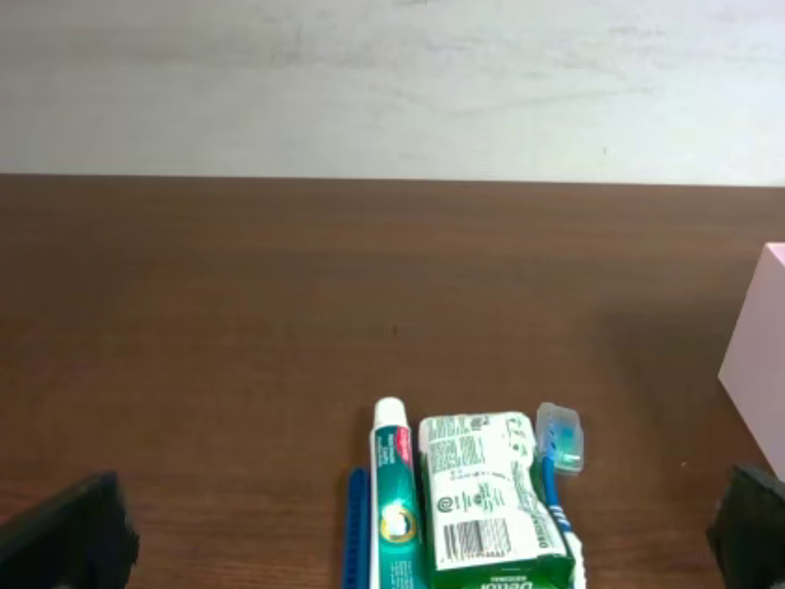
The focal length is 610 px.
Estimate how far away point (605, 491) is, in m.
0.300
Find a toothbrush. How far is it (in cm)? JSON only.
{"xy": [558, 422], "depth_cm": 32.0}
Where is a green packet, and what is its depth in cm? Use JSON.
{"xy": [498, 556], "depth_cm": 23.4}
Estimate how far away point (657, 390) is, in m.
0.362
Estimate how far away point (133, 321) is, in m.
0.417
